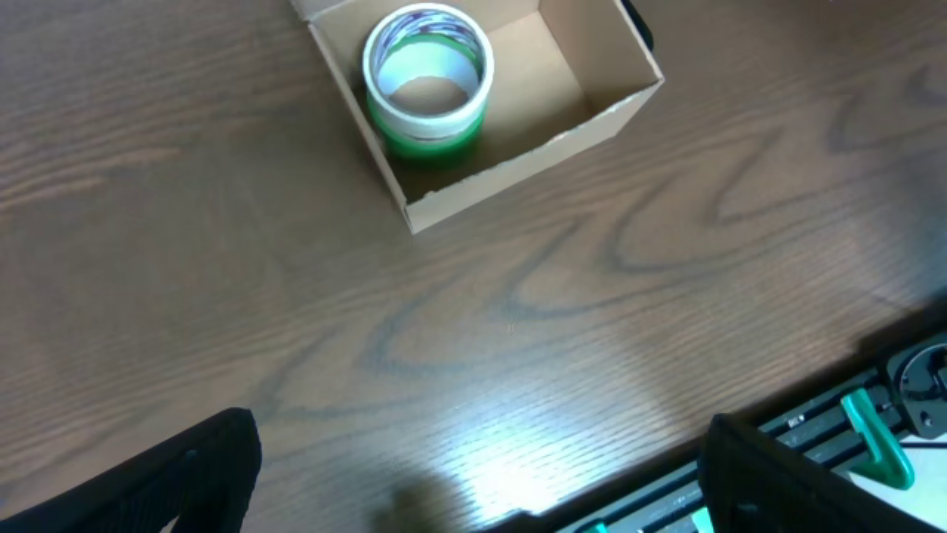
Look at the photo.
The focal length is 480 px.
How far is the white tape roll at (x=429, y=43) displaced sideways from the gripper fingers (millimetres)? left: 36 mm
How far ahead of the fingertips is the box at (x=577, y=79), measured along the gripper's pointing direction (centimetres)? about 37.1 cm
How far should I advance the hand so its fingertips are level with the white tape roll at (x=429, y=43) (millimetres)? about 325 mm
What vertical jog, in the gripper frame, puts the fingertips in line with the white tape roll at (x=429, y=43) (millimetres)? up: 65 mm
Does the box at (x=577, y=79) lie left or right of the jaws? right
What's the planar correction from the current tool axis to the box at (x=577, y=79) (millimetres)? right: 86 mm / up: 36 mm
